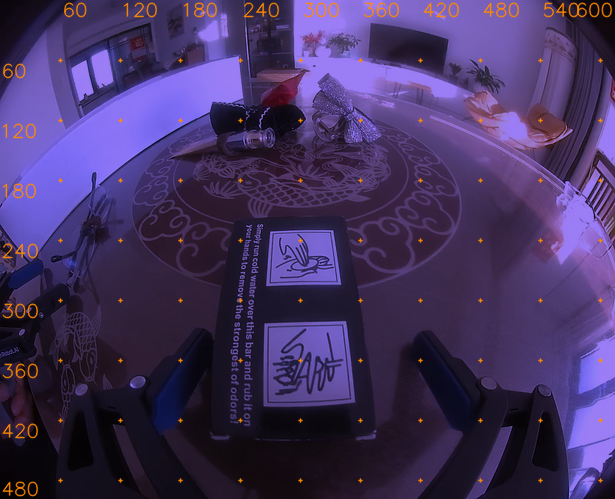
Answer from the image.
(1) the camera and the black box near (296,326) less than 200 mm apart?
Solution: yes
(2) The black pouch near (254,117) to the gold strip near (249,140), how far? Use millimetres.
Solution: approximately 31 mm
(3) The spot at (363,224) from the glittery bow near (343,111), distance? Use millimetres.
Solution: approximately 132 mm
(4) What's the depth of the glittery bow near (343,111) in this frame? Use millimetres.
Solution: approximately 203 mm
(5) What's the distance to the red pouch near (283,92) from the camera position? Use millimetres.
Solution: approximately 199 mm
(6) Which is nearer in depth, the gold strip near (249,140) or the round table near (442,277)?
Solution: the round table
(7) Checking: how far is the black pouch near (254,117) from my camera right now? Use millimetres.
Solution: approximately 208 mm
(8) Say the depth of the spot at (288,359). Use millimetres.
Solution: approximately 77 mm
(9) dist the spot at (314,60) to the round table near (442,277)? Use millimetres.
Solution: approximately 3223 mm
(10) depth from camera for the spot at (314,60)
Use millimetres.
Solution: approximately 2136 mm
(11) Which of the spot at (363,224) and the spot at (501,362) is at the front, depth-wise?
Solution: the spot at (501,362)
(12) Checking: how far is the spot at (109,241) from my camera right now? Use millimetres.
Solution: approximately 158 mm
